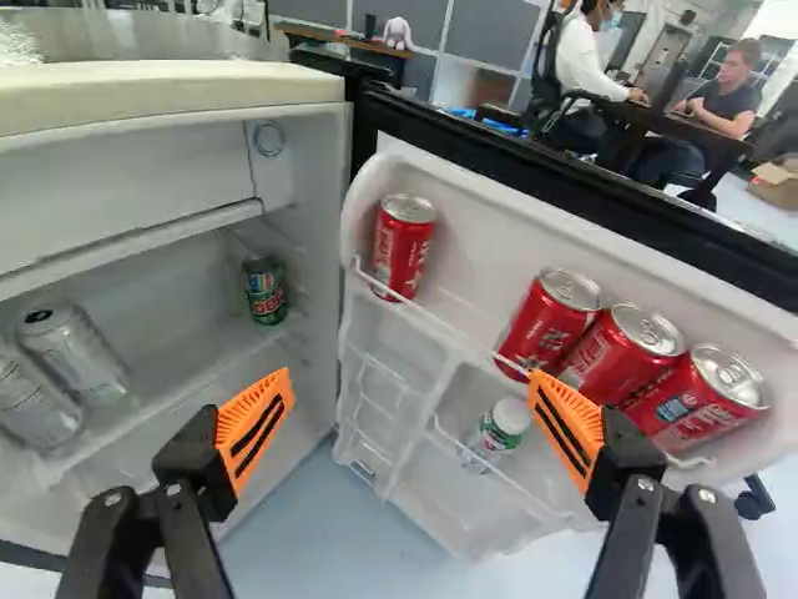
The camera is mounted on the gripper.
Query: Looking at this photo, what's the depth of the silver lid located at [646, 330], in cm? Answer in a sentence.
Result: Along the camera's viewing axis, the silver lid located at [646, 330] is 22.0 cm out.
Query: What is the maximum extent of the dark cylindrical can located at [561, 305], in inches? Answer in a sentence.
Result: A ruler laid along the dark cylindrical can located at [561, 305] would read about 3.6 in.
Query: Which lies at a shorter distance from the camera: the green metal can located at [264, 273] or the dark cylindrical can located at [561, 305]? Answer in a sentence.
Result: Of the dark cylindrical can located at [561, 305] and the green metal can located at [264, 273], the one nearer the lens is the dark cylindrical can.
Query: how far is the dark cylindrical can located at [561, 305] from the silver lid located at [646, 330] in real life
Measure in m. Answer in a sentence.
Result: The vector from the silver lid located at [646, 330] to the dark cylindrical can located at [561, 305] has a length of 0.062 m.
